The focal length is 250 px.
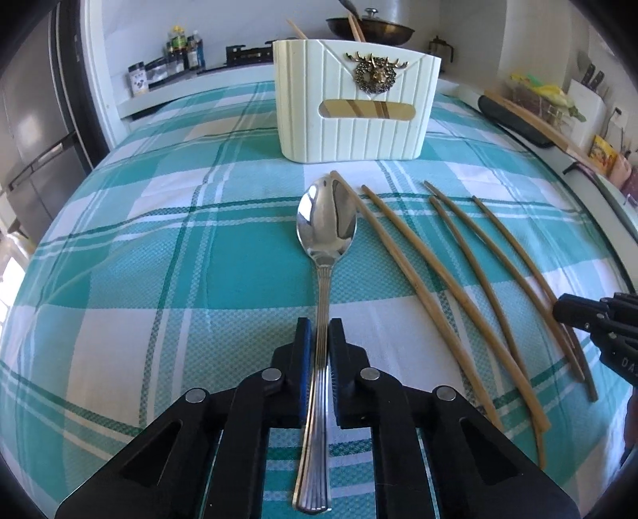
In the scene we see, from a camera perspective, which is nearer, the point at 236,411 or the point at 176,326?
the point at 236,411

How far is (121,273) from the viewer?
0.146 metres

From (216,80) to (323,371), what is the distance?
0.699 metres

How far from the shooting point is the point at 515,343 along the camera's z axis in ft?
0.375

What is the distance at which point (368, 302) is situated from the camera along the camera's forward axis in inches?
5.48

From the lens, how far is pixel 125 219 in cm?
18.5

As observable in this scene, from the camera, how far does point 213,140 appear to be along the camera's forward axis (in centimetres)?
27.9

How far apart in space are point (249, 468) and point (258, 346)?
83 millimetres

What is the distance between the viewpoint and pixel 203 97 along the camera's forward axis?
466mm

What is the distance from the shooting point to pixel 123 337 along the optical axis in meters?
0.117

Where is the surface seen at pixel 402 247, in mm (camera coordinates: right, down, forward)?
(60, -12, 166)

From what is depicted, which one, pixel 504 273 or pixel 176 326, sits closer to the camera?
pixel 176 326

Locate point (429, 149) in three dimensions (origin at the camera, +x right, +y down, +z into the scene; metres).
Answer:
(0.146, -0.149, 0.272)

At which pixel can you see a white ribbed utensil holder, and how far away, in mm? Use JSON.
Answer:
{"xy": [354, 104], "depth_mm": 188}

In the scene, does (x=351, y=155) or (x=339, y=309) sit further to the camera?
(x=351, y=155)

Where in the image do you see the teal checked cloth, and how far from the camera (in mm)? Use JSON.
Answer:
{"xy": [159, 260], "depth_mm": 155}

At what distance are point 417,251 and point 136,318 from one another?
19.5 centimetres

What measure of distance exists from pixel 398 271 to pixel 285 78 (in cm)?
18.4

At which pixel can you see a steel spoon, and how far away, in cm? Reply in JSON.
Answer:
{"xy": [326, 223], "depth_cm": 16.2}

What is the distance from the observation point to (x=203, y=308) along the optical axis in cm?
13.4
